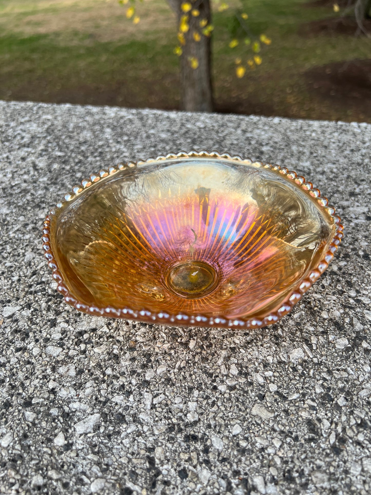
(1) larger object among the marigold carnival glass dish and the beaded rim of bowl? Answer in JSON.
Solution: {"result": "marigold carnival glass dish"}
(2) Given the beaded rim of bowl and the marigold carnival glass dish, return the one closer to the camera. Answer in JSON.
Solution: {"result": "beaded rim of bowl"}
